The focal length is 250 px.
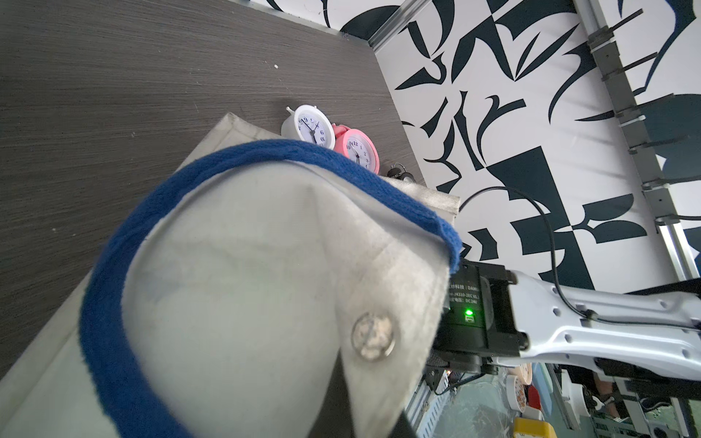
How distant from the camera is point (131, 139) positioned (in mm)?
275

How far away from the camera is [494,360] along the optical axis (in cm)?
21.0

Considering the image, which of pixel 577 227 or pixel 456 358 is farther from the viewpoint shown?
pixel 577 227

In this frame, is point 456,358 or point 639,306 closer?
point 456,358

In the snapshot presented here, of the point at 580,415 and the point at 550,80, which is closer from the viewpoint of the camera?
the point at 550,80

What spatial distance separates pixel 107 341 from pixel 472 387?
0.755 metres

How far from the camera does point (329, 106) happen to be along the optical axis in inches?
21.30

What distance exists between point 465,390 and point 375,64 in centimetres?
86.8

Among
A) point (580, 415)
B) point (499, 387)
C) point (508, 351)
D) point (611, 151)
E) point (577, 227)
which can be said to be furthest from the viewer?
point (580, 415)

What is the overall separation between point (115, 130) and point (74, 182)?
67 millimetres

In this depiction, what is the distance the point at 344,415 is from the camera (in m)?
0.062

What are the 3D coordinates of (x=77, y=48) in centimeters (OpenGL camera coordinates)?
(-30.1, 16.3, -26.3)

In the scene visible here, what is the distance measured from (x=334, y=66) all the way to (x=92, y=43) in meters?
0.430

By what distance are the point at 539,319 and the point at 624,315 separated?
8.0cm

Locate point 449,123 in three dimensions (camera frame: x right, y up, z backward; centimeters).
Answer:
(27.7, 24.2, -73.3)

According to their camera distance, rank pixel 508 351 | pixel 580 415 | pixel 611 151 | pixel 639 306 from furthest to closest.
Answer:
pixel 580 415 > pixel 611 151 > pixel 639 306 > pixel 508 351

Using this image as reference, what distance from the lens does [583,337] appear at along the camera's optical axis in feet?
0.652

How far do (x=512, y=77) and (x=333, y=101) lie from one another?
0.450m

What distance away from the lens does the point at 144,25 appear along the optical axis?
31.7 centimetres

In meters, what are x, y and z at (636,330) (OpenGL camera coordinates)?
(0.231, -0.093, -0.202)

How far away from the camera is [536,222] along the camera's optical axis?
66.6 cm

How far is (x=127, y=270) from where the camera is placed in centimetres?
12.5

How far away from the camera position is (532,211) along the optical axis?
0.665 m
